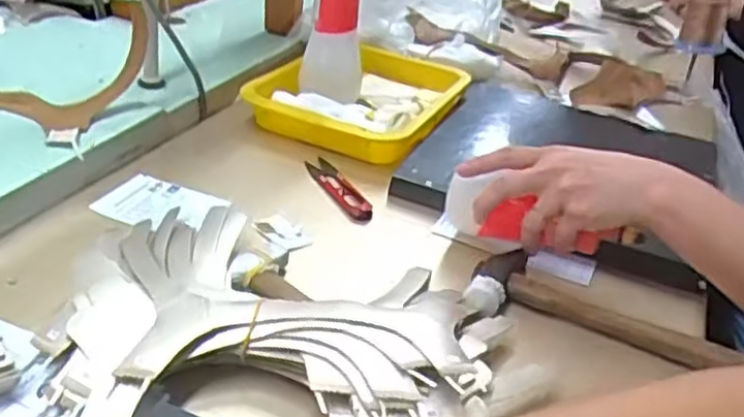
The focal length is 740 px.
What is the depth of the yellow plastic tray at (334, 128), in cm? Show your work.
Opposite edges: (251, 80), (436, 127)
True size ≈ 22.3 cm
Size in pixels = √((436 − 251)² + (127 − 80)²) = 191 px
Distance from the camera = focal length × true size ÷ size in pixels = 740 × 22.3 ÷ 191 = 86.4 cm
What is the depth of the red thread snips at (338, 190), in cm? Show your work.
Opposite edges: (307, 161), (366, 222)
True size ≈ 8.2 cm
Size in pixels = √((366 − 307)² + (222 − 161)²) = 85 px
Distance from the camera = focal length × true size ÷ size in pixels = 740 × 8.2 ÷ 85 = 71.4 cm
